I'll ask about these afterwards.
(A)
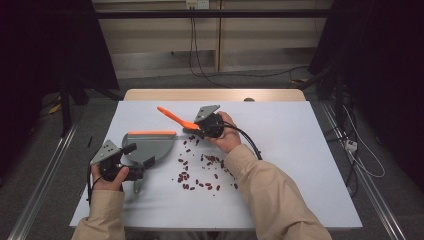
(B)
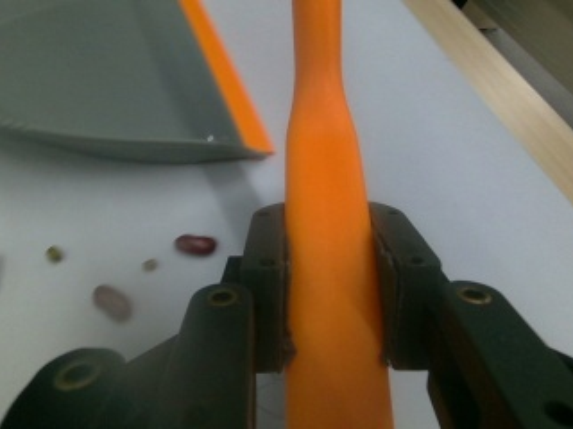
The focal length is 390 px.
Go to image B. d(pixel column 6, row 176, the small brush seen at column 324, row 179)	5.5in.
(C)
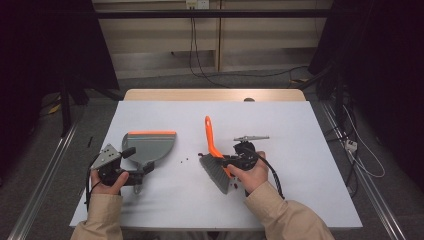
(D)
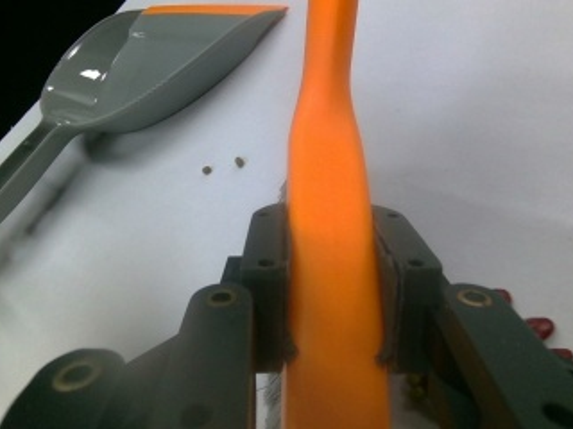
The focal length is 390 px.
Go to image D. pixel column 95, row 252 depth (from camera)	9.0in.
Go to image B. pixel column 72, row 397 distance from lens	2.1in.
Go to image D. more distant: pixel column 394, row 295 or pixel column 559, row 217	Pixel column 559, row 217.
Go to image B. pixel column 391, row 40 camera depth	10.9in.
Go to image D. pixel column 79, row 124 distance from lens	9.7in.
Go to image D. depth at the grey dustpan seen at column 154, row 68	11.9in.
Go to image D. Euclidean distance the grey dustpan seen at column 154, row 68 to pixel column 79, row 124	3.4in.
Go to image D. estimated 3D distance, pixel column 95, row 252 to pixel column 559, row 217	9.0in.
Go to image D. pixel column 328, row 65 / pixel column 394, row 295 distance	2.1in.
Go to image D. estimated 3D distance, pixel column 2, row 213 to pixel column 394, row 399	10.1in.
